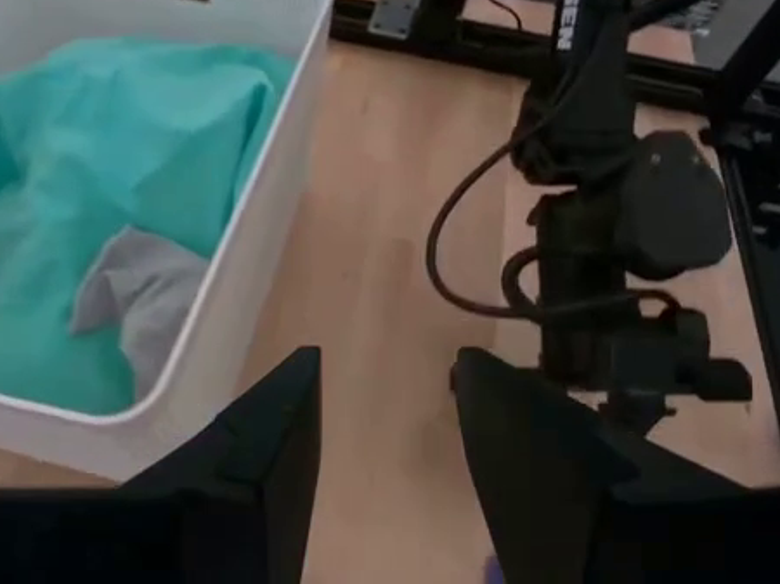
The turquoise garment at (118, 132), left of the hand or right of it? Use a full sentence.
In this image, the turquoise garment at (118, 132) sits on the gripper's left.
Quick check: fingertips to the turquoise garment at (118, 132), along the approach axis, how far (cm)? Roughly is fine. Use a full sentence.
The forward distance from the fingertips along the gripper's pointing direction to the turquoise garment at (118, 132) is 31 cm.
camera view, up or down, to get the fingers pointed at the turquoise garment at (118, 132)
Use a full sentence.
To point straight at the turquoise garment at (118, 132), the robot's hand shifts in its camera picture up.
